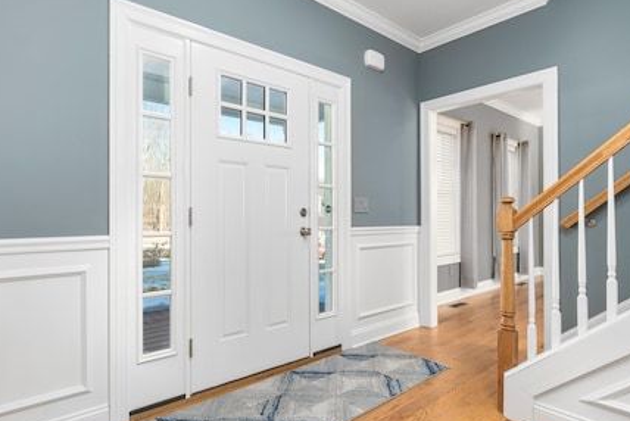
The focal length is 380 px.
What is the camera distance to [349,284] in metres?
2.93

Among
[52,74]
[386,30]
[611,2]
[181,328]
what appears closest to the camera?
[52,74]

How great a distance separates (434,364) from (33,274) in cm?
241

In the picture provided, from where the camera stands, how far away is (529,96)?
5164 millimetres

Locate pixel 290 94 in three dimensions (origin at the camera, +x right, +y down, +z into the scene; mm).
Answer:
(-171, -783, 2584)

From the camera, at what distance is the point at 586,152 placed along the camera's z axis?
2.61 meters

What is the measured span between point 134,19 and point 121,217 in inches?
38.9

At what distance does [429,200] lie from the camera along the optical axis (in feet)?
11.7

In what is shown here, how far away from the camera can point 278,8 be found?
99.3 inches

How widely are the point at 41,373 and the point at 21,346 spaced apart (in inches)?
5.9

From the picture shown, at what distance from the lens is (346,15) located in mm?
2968

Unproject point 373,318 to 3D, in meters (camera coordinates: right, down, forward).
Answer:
(0.47, 0.89, 3.13)

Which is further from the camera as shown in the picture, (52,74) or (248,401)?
(248,401)

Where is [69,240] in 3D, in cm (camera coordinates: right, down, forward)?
(-110, 14, 165)

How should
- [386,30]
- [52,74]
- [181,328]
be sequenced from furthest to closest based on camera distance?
1. [386,30]
2. [181,328]
3. [52,74]

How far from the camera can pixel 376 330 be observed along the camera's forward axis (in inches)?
123

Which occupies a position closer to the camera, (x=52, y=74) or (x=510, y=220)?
(x=52, y=74)

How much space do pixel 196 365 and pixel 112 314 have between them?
23.1 inches

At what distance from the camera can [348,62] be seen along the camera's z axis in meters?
2.98

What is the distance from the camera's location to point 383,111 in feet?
10.8

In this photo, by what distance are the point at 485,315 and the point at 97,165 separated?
3722mm

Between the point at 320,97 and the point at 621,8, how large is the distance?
6.38 feet
